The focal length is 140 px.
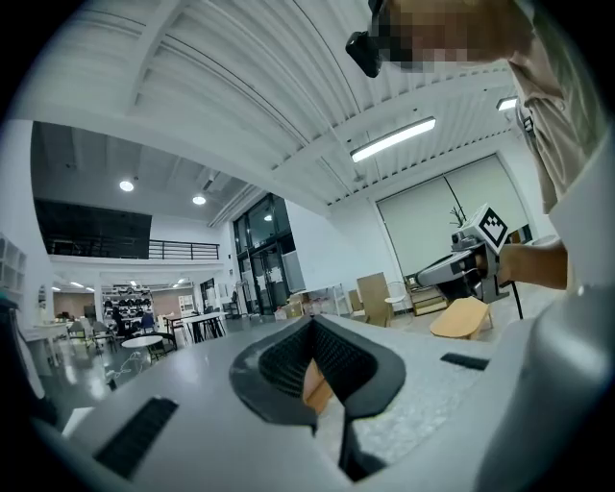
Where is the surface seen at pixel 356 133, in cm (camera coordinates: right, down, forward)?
(58.9, -134.2, 145.6)

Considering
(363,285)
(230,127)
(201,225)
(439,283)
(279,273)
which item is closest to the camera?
(439,283)

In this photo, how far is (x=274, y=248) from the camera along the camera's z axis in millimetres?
5305

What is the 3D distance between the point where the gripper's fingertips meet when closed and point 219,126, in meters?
1.869

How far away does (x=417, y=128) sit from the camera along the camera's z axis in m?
1.212

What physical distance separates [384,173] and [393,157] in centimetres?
51.8

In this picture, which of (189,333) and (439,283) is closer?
(439,283)

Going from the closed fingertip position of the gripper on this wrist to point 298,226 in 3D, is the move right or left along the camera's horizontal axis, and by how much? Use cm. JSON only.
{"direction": "left", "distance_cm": 30.7}

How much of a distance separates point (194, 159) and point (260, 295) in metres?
5.372

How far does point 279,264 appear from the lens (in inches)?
199.14

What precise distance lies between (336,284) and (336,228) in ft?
4.698

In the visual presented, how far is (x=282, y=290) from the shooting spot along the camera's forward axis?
4985 mm

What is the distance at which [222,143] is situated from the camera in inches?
49.46

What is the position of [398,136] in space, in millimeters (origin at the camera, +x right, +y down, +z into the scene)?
(1092, -1300, 1355)

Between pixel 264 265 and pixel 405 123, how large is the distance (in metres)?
5.652

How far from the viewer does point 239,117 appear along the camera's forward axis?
44.24 inches

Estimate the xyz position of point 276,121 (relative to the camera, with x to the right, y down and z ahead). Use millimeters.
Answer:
(-349, -1334, 1285)

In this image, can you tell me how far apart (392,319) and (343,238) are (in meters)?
2.168

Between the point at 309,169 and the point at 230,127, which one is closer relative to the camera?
the point at 230,127

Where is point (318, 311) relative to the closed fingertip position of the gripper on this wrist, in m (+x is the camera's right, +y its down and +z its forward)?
(0.226, 1.509, 3.016)

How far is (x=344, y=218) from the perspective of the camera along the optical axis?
139.91 inches

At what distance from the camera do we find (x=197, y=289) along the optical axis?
8.811 m

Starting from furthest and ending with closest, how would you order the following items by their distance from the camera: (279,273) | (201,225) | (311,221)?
(201,225), (279,273), (311,221)

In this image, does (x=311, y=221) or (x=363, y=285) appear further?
(x=311, y=221)

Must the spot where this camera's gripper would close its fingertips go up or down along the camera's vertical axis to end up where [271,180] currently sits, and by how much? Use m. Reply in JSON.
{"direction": "up", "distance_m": 0.950}

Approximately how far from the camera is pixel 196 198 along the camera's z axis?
489.6 cm

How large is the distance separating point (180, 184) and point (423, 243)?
28.278 feet
